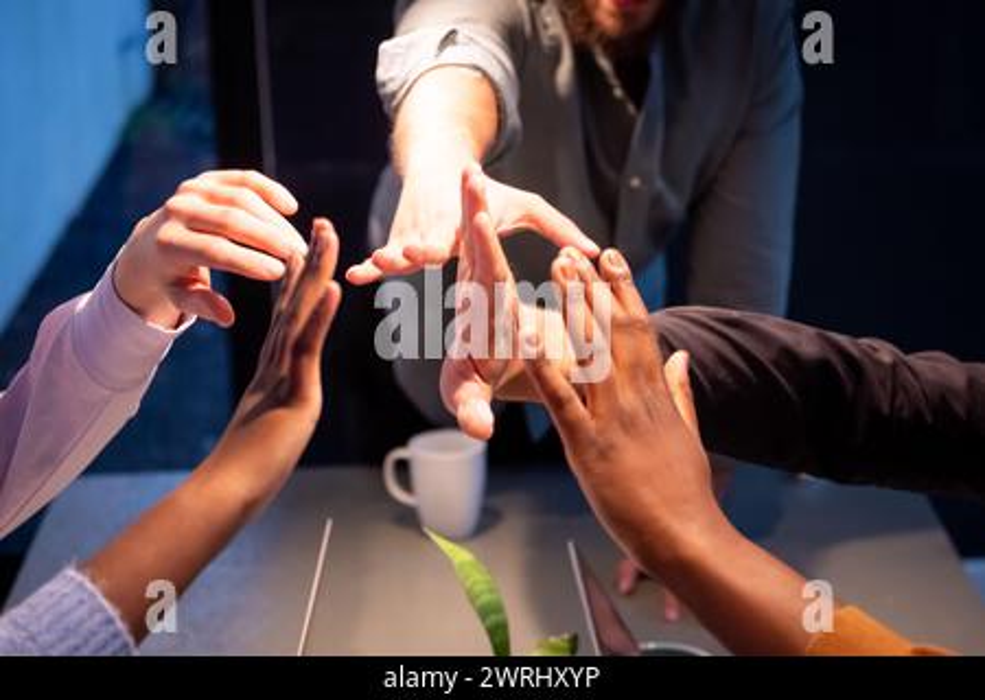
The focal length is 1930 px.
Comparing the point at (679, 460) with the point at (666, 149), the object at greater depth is the point at (666, 149).
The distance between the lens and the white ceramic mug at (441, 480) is 1.7 meters.
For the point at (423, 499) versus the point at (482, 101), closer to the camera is the point at (482, 101).
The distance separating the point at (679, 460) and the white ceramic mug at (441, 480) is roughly 0.7 meters.
